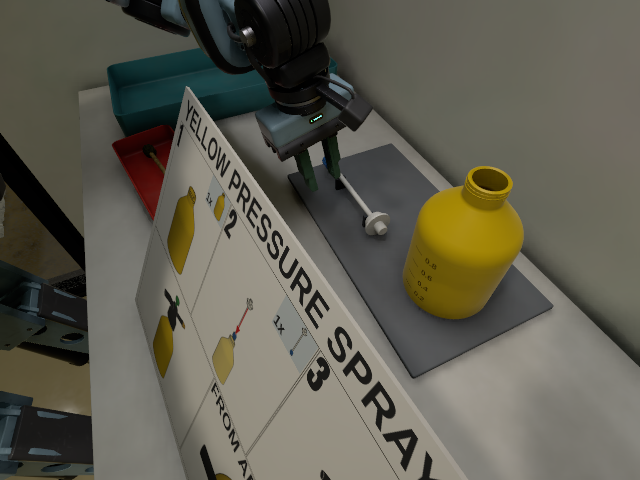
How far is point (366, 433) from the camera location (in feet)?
0.579

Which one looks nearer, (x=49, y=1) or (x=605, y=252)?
(x=605, y=252)

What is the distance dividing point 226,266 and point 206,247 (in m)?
0.040

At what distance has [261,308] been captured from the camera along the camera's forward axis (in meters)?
0.247

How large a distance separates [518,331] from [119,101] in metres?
0.901

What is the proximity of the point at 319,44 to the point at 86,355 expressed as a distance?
0.739m

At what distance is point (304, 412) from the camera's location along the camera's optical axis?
213mm

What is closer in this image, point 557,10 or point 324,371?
point 324,371

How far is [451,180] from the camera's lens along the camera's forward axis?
0.659m

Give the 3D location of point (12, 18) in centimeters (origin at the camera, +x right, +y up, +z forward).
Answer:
(-63.5, 45.7, 75.1)

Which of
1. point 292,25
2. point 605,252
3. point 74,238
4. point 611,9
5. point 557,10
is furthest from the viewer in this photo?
point 74,238

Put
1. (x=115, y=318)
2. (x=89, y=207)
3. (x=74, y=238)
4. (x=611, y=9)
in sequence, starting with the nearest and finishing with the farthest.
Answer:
(x=611, y=9) → (x=115, y=318) → (x=89, y=207) → (x=74, y=238)

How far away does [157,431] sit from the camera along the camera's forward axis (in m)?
0.394

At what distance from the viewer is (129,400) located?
415mm

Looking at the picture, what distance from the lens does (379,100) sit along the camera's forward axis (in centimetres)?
79.5

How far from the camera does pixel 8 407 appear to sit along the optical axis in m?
0.476

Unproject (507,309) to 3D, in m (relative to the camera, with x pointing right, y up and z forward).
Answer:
(0.243, -0.090, 0.472)

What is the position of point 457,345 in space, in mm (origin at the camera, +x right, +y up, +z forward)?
(167, -128, 442)

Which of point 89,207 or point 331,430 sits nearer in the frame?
point 331,430

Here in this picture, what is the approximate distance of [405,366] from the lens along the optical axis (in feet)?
1.409

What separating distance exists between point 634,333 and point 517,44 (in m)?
0.381

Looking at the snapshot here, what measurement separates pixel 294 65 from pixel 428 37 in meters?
0.347

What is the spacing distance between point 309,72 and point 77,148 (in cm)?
89.4
